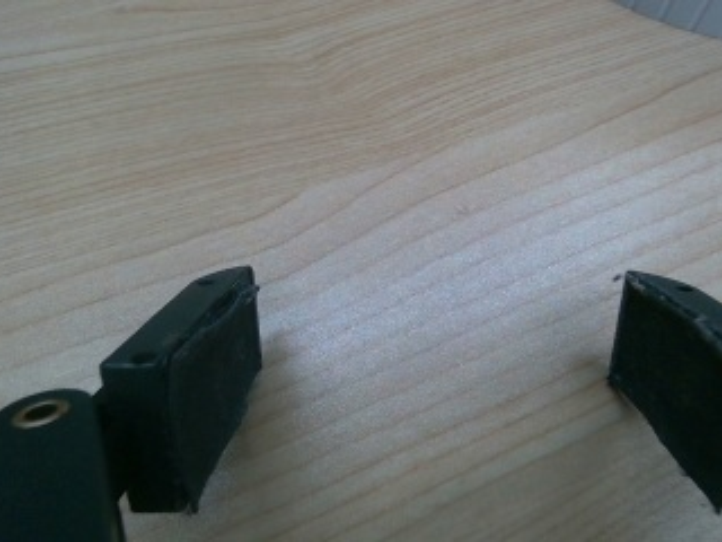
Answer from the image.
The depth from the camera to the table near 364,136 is 5.5 inches.
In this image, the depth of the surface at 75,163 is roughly 5.4 inches.
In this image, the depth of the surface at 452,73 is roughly 5.9 inches.
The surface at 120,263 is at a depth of 4.9 inches.
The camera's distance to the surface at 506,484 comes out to 3.8 inches.
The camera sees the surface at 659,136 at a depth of 5.4 inches.
